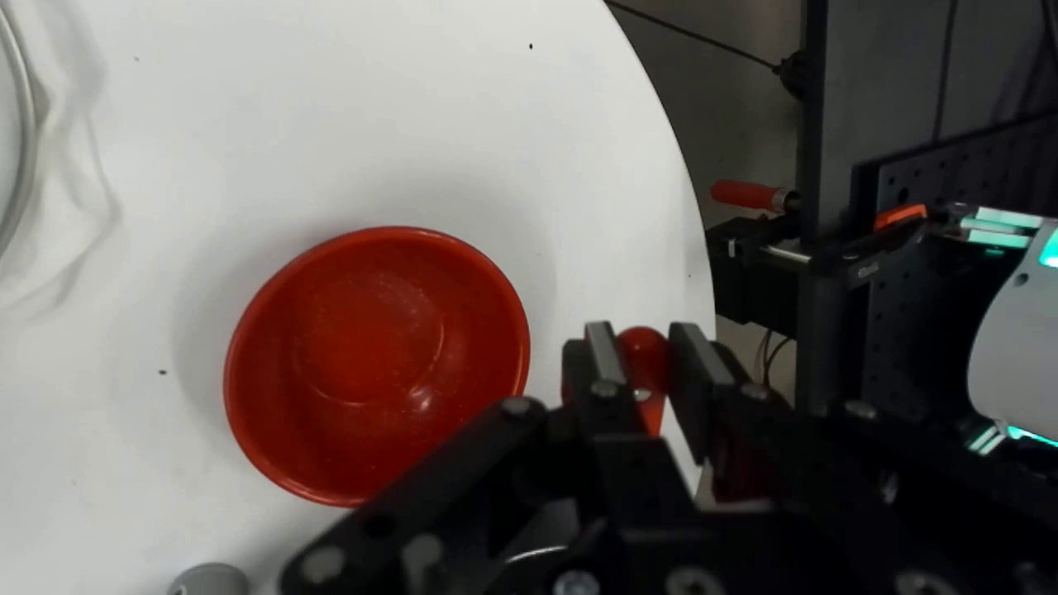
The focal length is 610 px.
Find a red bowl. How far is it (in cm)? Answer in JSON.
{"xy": [380, 345], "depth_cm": 37.2}
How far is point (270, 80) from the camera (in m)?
0.311
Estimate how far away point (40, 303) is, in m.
0.298
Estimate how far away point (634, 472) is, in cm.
9.6
